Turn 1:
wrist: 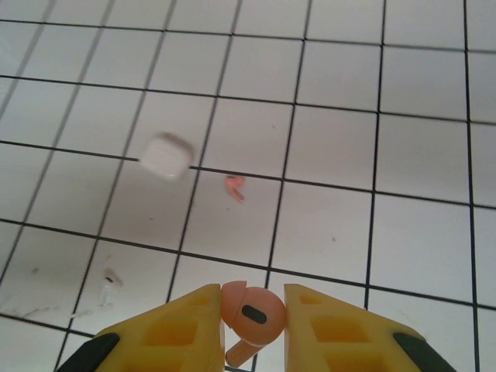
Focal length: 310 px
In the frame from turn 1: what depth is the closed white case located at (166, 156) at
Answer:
356 millimeters
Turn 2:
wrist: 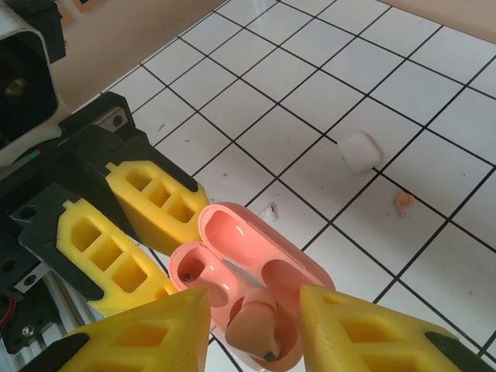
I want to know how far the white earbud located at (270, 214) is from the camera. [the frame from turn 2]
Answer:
420 millimeters
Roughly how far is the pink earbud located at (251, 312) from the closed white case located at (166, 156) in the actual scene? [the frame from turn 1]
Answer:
299 millimeters
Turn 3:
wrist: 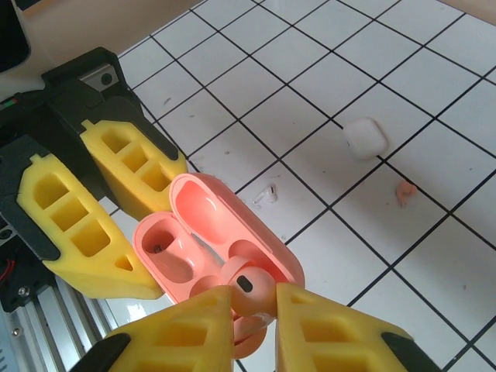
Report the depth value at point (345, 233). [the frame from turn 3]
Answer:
377 millimeters
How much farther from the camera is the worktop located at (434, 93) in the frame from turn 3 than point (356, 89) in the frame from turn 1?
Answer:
65 millimeters
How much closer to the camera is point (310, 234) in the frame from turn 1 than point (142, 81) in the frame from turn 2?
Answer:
276 millimeters
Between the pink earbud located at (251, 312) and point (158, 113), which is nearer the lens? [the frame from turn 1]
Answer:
the pink earbud located at (251, 312)
